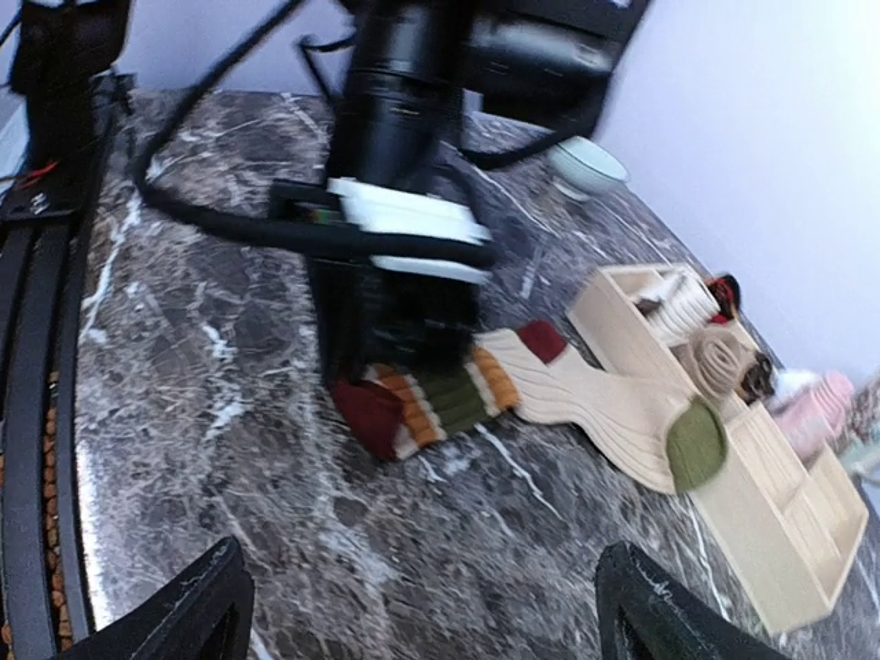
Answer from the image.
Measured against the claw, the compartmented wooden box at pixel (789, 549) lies right.
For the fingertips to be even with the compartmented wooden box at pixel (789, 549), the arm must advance 75 millimeters.
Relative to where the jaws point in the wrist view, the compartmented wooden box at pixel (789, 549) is 133 millimeters down.
